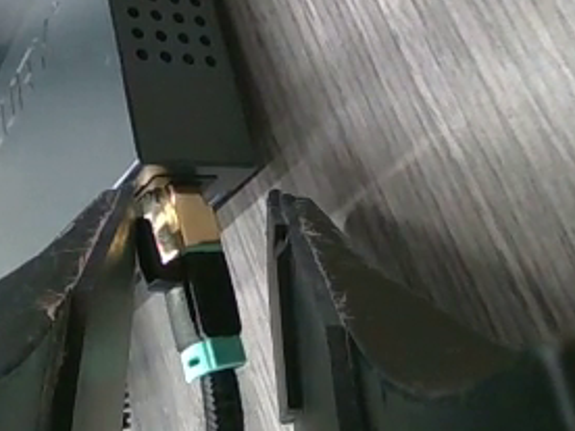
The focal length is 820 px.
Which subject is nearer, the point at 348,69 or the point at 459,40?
the point at 459,40

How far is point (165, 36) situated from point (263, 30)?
21 mm

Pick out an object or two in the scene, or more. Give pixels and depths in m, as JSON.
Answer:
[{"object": "plug", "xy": [190, 284], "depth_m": 0.141}, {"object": "switch port", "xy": [182, 178], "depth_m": 0.152}]

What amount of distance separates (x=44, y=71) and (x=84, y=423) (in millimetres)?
112

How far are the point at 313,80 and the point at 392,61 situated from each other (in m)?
0.021

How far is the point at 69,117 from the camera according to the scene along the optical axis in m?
0.169

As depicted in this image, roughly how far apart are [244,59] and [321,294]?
0.088 meters

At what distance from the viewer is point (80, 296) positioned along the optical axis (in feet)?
0.306

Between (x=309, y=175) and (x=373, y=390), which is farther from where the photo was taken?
(x=309, y=175)

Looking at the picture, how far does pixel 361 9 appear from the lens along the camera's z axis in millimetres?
141

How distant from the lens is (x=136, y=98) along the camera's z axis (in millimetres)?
148

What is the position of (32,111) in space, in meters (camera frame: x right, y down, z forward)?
(-0.060, -0.025, 0.188)

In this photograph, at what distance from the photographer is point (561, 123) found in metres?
0.112

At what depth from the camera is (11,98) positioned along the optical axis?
199 mm

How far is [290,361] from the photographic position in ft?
0.400

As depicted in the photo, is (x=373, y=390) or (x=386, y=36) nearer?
(x=373, y=390)

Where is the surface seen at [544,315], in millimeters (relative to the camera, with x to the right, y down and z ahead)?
(36, 14, 119)

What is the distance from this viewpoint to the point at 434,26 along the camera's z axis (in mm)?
127
